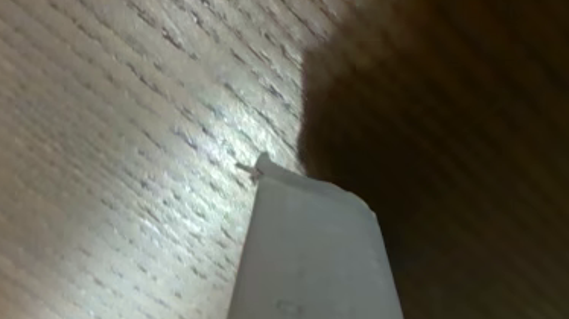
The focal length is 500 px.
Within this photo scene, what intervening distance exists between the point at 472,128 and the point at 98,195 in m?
0.08

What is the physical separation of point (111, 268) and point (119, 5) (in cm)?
6.6

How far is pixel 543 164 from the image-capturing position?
80 millimetres

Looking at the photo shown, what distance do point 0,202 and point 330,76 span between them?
0.275ft

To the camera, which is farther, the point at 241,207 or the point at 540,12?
the point at 241,207

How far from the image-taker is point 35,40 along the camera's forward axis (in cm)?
8.9

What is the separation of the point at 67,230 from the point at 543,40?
10.4 cm

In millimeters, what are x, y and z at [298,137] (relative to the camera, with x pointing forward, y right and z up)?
(88, 3, 4)

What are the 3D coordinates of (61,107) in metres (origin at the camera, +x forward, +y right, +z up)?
(0.096, -0.042, 0.010)

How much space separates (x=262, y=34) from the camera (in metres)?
0.08

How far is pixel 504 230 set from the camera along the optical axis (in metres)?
0.09

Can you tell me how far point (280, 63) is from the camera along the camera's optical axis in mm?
80

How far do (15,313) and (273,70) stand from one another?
0.11m

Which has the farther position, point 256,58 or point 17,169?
point 17,169

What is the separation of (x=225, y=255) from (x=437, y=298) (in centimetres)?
4.7

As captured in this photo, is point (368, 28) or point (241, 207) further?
point (241, 207)

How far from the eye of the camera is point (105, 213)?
11.0cm

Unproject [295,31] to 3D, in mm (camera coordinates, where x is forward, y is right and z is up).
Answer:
(77, 2, 20)

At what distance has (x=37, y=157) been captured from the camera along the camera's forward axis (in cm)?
10.5

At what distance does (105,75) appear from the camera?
8.9cm

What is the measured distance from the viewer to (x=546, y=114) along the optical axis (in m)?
0.07
